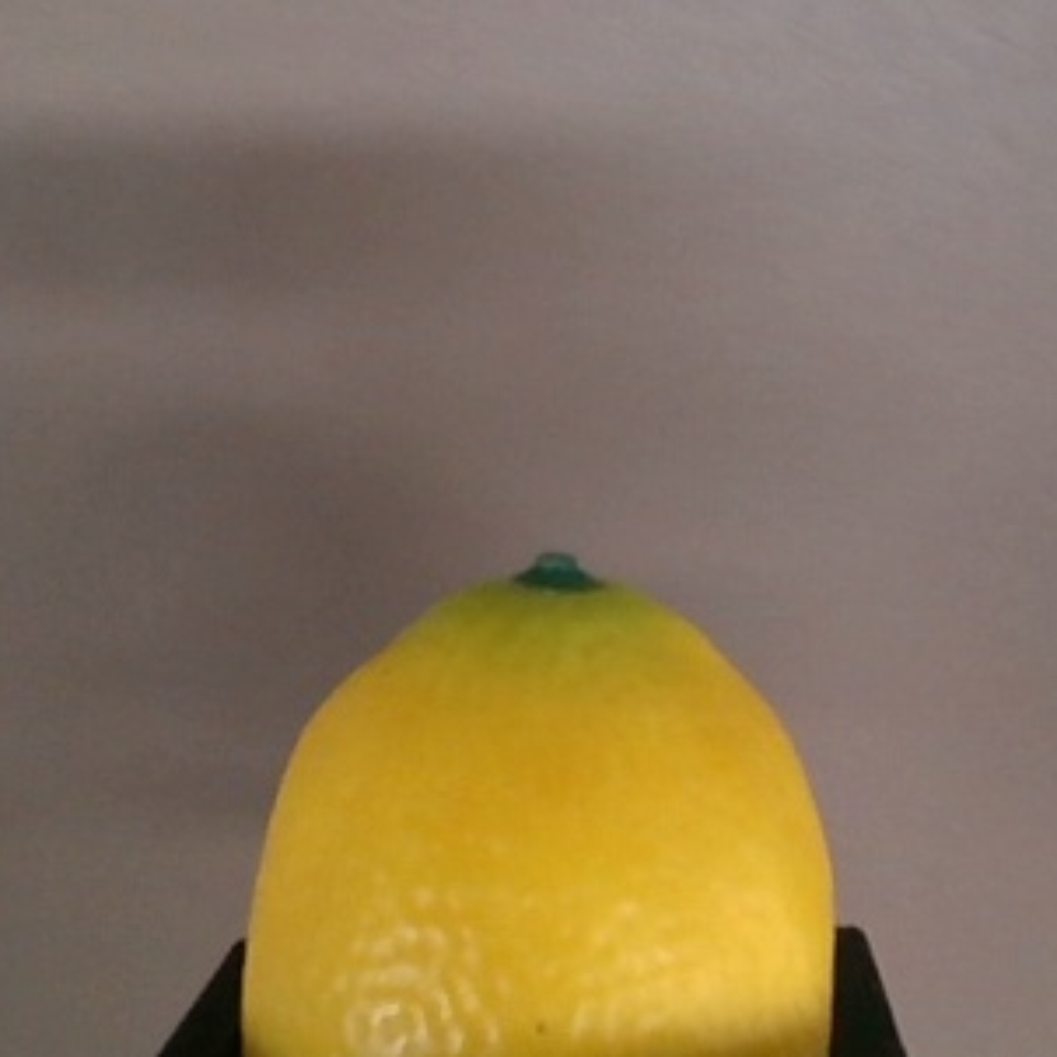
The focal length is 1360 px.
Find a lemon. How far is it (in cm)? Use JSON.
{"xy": [544, 929], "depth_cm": 11.3}
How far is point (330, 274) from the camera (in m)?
0.260
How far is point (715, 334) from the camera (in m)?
0.266
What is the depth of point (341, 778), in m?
0.129
